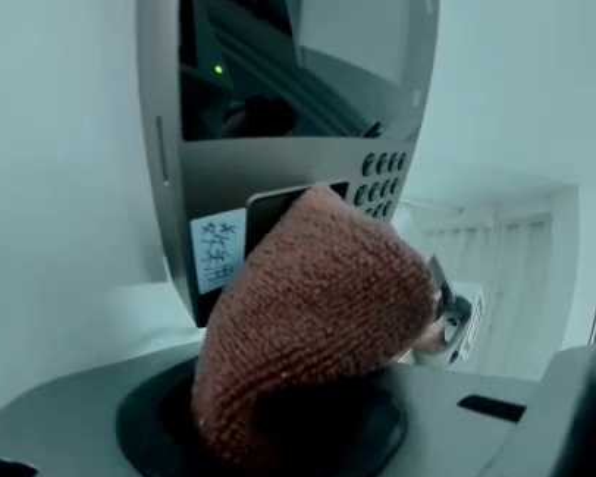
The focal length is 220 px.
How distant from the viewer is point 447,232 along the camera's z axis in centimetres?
255.4

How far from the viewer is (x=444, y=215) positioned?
229.7 centimetres

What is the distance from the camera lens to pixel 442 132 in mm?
858

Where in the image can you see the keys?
(382, 165)

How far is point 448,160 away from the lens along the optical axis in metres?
1.09

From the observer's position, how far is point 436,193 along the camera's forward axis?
5.595ft

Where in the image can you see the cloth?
(311, 297)
